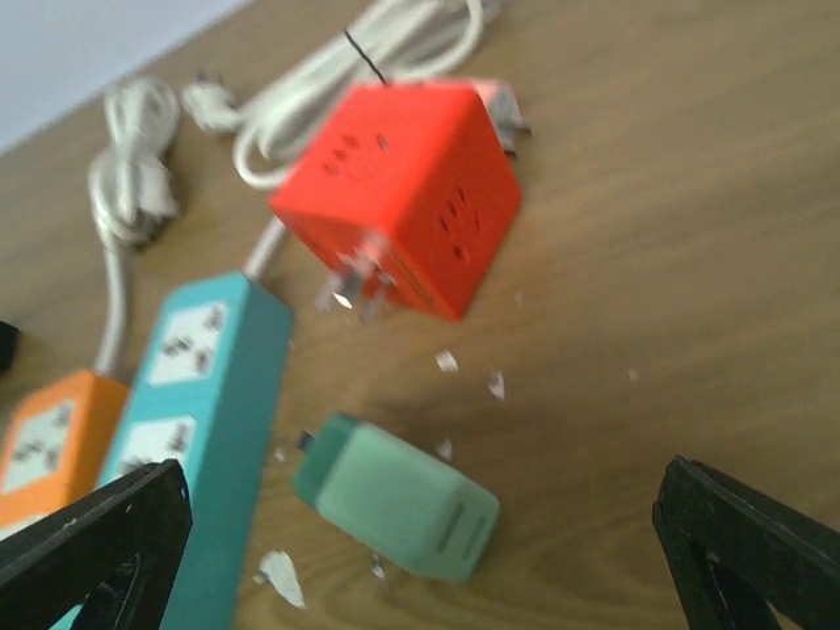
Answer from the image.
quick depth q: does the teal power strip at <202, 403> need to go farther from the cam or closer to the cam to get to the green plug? Closer
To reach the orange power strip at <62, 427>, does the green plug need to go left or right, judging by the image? Left
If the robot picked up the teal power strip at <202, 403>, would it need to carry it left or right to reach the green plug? Right
